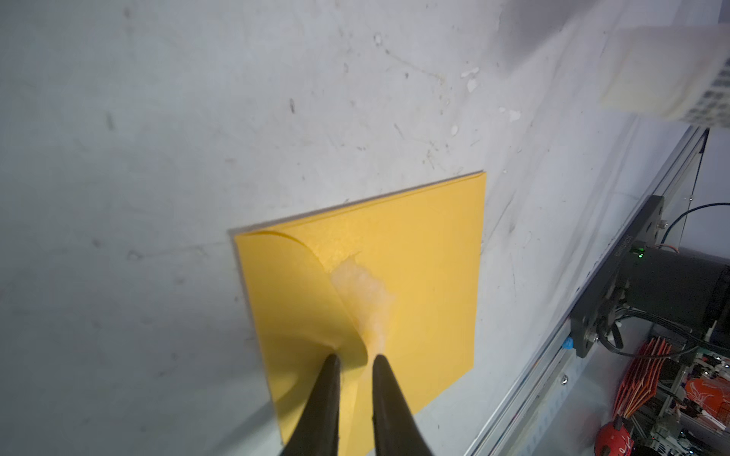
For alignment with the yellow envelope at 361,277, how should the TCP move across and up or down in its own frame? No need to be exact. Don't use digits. right: zero centimetres, up: three centimetres
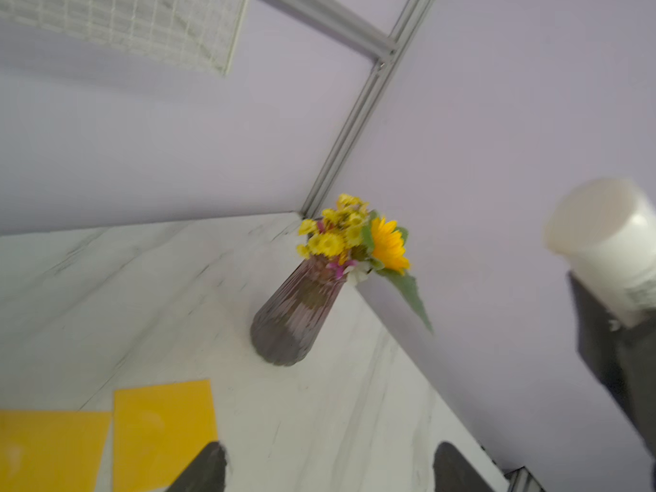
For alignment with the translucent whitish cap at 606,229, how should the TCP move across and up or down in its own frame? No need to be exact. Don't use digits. right: eight centimetres, up: six centimetres
